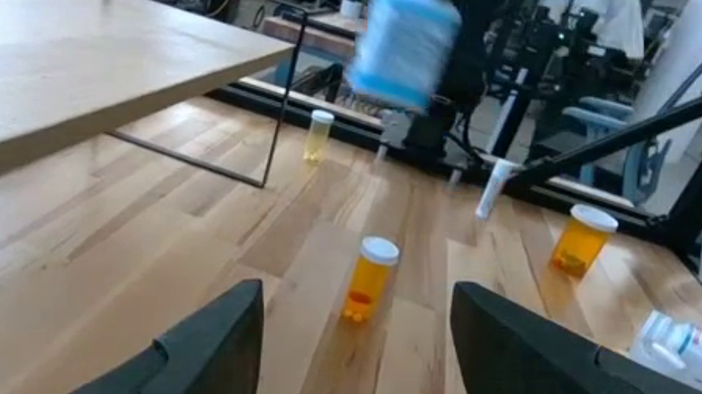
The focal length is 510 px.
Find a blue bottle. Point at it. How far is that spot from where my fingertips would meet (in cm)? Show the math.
Where the fingertips would meet: at (367, 306), depth: about 11.0 cm
Blue bottle: at (405, 43), depth: about 31.3 cm
Forward = object depth - fingertip depth = 31.3 - 11.0 = 20.3 cm
Right of the fingertips: about 4.2 cm
Down from the fingertips: about -12.6 cm
Straight-line distance = sqrt(forward^2 + right^2 + down^2) = sqrt(20.3^2 + 4.2^2 + (-12.6)^2) = 24.3 cm
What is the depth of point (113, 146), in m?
0.52
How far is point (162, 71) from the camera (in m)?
0.28
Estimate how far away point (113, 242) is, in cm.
38.2
